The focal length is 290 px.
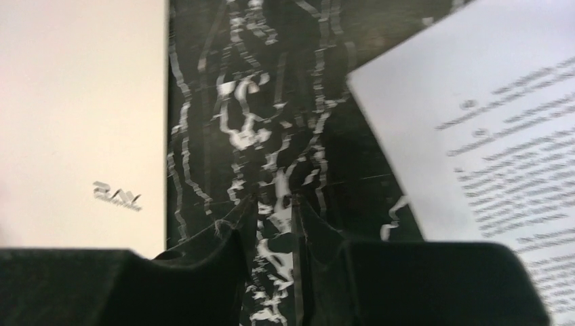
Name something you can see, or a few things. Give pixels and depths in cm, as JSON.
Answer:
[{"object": "folder", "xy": [74, 115], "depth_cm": 20.7}, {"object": "files", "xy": [487, 136], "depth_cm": 12.7}]

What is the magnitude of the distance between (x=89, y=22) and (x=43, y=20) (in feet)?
0.132

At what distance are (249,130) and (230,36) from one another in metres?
0.050

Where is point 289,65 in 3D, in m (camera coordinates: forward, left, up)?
(0.148, -0.001, 0.051)

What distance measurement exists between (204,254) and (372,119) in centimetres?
10.3

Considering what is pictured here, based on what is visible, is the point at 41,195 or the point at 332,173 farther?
the point at 41,195

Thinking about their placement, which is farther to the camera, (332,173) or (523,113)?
(332,173)

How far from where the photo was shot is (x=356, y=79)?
0.455 feet

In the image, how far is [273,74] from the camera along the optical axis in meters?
0.152

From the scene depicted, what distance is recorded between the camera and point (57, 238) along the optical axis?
0.266m

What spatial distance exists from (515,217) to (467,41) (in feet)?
0.269

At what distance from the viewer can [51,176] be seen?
0.237 metres

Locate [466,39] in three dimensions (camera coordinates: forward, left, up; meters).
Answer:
(0.120, -0.073, 0.052)

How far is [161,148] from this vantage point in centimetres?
18.9

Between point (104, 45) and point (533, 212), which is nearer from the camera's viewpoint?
point (533, 212)

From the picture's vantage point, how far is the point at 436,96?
12.9 cm

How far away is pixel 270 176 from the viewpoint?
6.72 inches

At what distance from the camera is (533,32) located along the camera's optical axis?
11.2cm
